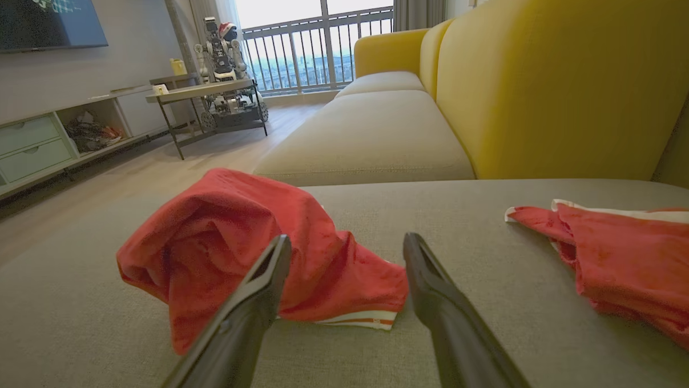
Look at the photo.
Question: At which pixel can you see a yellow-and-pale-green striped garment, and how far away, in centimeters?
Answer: I don't see the yellow-and-pale-green striped garment anywhere in the frame.

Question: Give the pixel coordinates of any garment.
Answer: (x=250, y=247)

